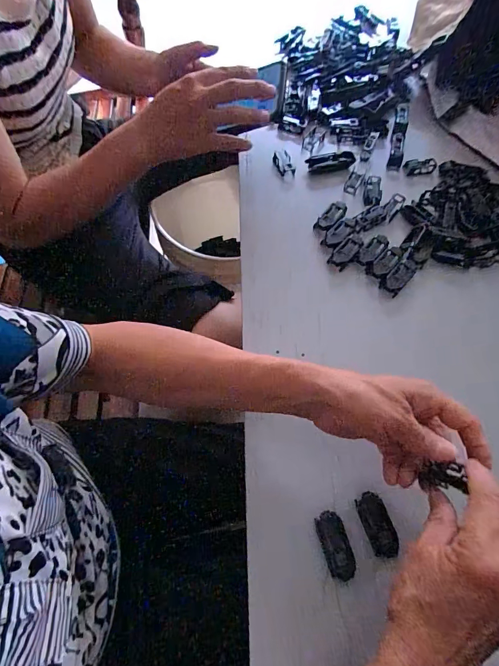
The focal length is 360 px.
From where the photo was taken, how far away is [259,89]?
0.393 m

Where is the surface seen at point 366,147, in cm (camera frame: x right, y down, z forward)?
(16.3, -25.8, 49.9)

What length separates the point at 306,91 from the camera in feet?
1.798

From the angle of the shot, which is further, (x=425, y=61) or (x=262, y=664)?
(x=425, y=61)

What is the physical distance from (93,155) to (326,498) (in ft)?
1.483

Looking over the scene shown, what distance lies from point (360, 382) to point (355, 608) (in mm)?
188

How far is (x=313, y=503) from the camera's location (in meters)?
0.340

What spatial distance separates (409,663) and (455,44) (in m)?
0.728

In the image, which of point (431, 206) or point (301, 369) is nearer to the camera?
point (301, 369)

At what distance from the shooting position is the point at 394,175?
0.493 m

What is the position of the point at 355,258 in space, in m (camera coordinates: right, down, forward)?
(0.126, -0.088, 0.425)

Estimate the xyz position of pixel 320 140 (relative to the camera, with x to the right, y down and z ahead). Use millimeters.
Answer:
(102, -280, 522)

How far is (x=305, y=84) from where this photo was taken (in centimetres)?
55.9

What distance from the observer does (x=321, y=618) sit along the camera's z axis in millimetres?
298

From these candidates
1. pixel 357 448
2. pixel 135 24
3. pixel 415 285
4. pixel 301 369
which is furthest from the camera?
pixel 135 24

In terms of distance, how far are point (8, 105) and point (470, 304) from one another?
0.568 m

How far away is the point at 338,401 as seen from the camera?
273 mm

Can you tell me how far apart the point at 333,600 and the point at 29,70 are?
615 millimetres

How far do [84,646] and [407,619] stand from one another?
0.276 metres

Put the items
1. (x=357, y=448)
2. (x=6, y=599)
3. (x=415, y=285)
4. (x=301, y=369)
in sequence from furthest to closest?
(x=415, y=285), (x=357, y=448), (x=301, y=369), (x=6, y=599)

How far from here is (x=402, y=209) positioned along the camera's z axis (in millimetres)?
460

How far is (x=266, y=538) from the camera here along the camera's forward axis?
13.49 inches

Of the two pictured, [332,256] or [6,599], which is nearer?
[6,599]
